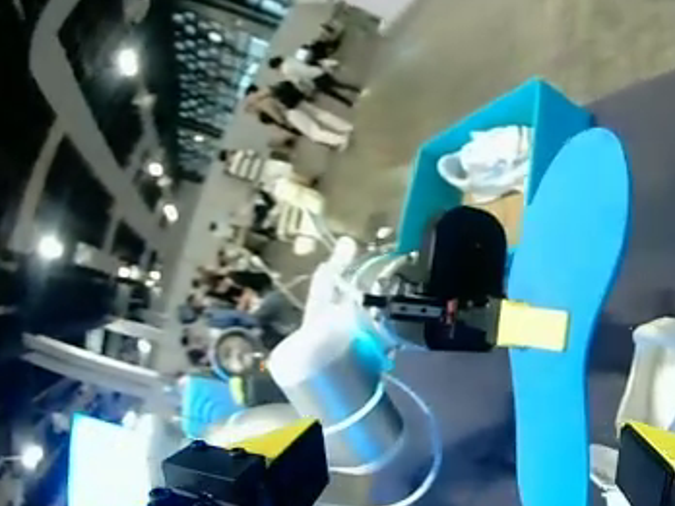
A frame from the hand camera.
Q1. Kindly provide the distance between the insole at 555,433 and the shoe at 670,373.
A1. 250 millimeters

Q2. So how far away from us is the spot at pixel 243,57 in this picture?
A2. 6400 millimeters

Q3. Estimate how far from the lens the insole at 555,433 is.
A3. 195 millimeters

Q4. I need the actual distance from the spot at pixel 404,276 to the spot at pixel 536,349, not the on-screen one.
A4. 171 millimeters

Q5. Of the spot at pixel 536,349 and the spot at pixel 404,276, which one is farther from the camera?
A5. the spot at pixel 404,276

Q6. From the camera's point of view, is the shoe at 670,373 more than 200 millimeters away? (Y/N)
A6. Y

